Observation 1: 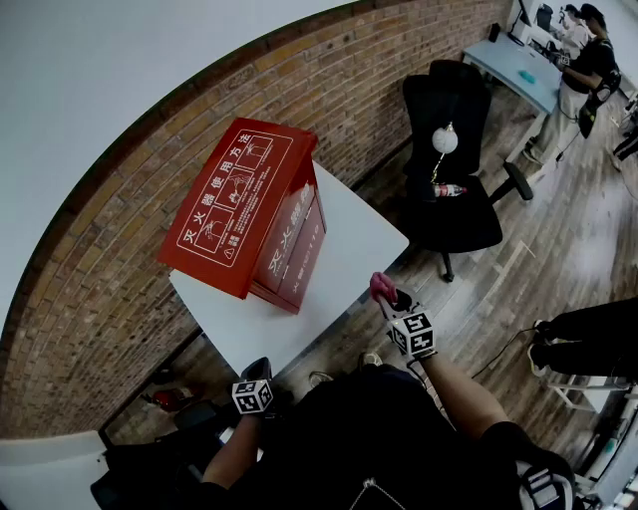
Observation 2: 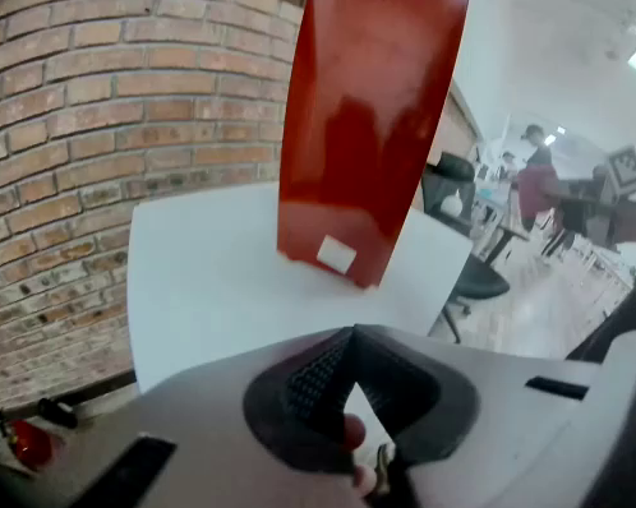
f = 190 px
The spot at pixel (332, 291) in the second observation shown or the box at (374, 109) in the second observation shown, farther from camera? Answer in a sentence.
In terms of distance to the camera, between the spot at pixel (332, 291) in the second observation shown and the box at (374, 109) in the second observation shown the larger belongs to the spot at pixel (332, 291) in the second observation shown.

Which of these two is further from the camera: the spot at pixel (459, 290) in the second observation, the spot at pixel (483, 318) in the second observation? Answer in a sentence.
Given the spot at pixel (459, 290) in the second observation and the spot at pixel (483, 318) in the second observation, the farther one from the lens is the spot at pixel (483, 318) in the second observation.

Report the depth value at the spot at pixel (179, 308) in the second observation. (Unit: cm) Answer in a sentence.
The depth of the spot at pixel (179, 308) in the second observation is 24.5cm.

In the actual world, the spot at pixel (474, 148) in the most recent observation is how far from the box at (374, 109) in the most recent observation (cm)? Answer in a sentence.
The estimated distance from the box at (374, 109) in the most recent observation to the spot at pixel (474, 148) in the most recent observation is 328.6cm.

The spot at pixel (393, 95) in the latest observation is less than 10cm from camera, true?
no

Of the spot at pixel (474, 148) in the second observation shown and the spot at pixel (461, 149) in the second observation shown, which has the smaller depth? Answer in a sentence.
In the comparison between the spot at pixel (474, 148) in the second observation shown and the spot at pixel (461, 149) in the second observation shown, the closer to the camera is the spot at pixel (461, 149) in the second observation shown.

